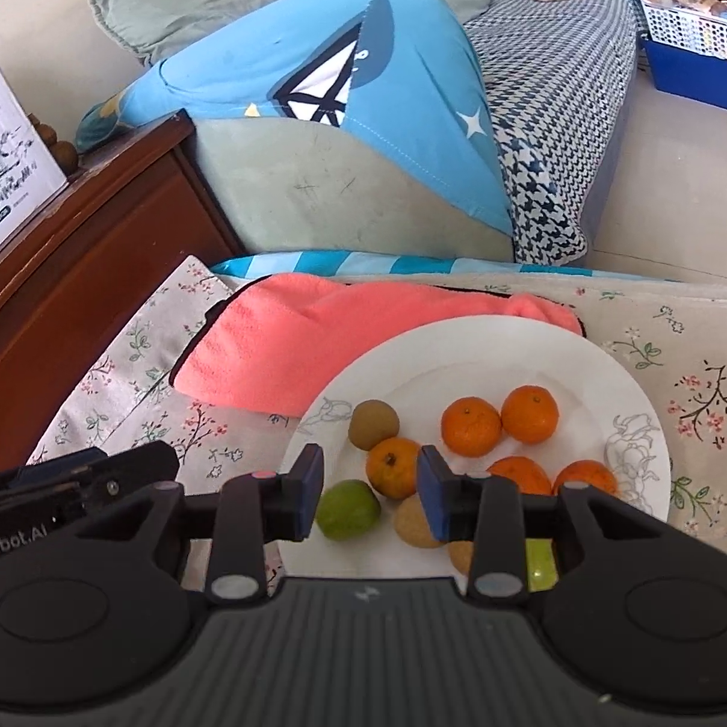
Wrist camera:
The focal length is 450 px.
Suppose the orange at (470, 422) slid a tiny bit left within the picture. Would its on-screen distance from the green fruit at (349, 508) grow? no
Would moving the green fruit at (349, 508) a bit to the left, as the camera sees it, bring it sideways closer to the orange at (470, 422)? no
